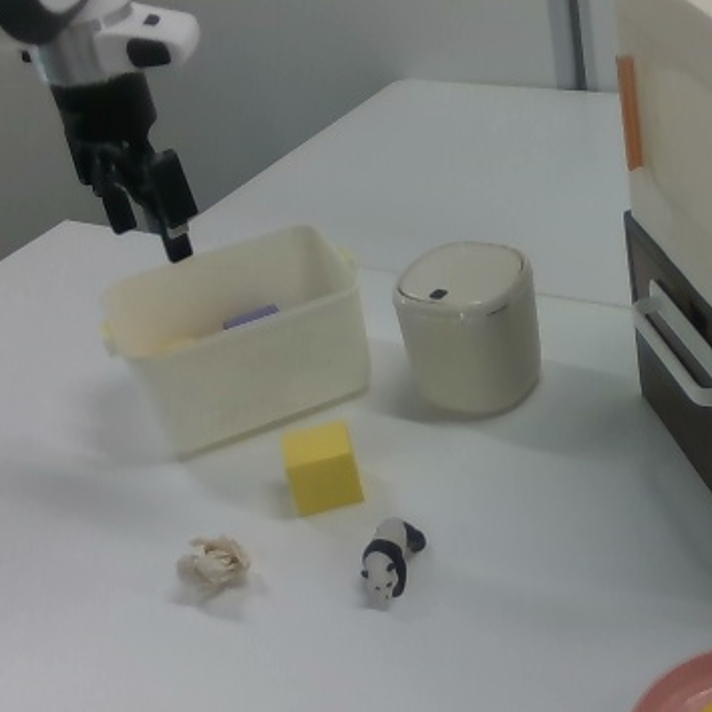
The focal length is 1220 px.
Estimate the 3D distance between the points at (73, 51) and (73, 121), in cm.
6.7
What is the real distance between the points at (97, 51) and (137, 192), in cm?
12.5
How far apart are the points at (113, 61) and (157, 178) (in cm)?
9.7
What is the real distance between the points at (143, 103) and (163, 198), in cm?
8.0
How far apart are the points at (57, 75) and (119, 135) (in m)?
0.067
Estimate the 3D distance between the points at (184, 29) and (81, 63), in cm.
8.4
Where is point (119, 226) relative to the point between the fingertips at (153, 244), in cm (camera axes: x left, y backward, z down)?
3.7, -1.8, -1.8
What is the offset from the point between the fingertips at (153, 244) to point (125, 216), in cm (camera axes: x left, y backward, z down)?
3.2, -2.0, -2.8
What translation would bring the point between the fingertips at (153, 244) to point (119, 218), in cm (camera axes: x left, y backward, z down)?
3.6, -1.6, -2.5
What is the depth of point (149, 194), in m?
1.037
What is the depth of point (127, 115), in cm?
100.1
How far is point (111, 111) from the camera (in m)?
0.992
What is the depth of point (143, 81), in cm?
101.3
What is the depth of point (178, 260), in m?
1.068
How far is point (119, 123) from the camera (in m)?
1.000
